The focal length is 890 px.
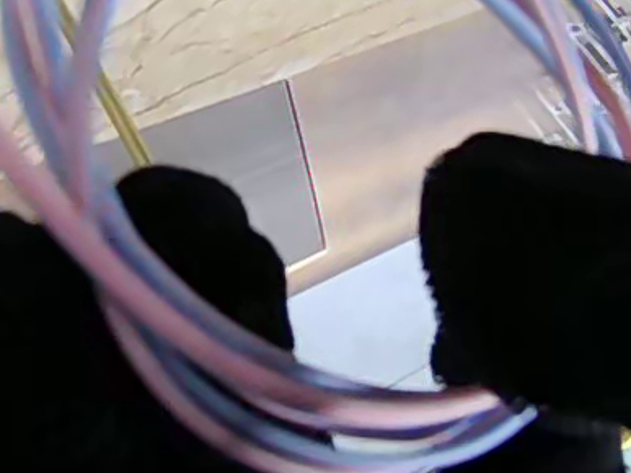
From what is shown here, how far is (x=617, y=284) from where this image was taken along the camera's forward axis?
0.070 meters

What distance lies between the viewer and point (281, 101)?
2.132 feet

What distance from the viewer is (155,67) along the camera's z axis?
49.0 cm

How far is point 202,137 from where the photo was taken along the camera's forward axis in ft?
1.978

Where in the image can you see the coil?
[227,390]

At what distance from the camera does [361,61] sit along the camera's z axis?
2.257 ft

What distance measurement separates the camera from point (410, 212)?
0.680 meters

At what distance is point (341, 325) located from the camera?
24.70 inches
